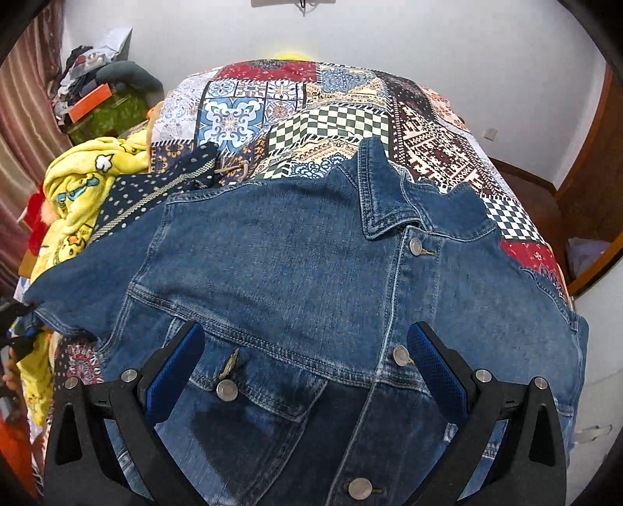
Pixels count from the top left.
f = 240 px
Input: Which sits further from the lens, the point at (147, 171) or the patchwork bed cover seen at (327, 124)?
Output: the point at (147, 171)
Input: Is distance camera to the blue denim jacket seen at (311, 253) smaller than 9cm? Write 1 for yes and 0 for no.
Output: 0
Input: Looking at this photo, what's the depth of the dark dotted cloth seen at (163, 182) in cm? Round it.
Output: 34cm
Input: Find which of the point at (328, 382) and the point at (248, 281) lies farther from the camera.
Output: the point at (248, 281)
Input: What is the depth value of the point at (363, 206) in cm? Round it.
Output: 21cm
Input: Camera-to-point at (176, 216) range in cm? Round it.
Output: 23cm
